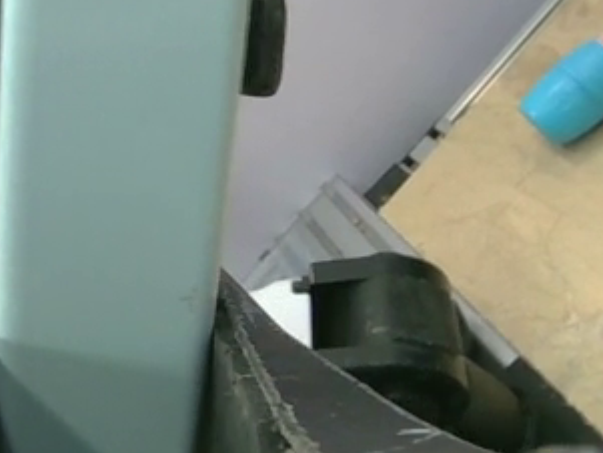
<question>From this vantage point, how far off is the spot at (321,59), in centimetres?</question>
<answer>Approximately 70.0 centimetres.</answer>
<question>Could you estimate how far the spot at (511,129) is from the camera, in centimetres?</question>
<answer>Approximately 65.1 centimetres.</answer>
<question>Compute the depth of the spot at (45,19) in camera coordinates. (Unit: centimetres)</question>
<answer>It's about 8.8 centimetres away.</answer>
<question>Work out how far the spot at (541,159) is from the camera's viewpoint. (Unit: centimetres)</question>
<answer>Its depth is about 61.7 centimetres.</answer>
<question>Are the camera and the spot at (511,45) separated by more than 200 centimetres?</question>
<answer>no</answer>
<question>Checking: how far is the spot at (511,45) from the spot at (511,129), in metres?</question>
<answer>About 0.109 metres apart.</answer>
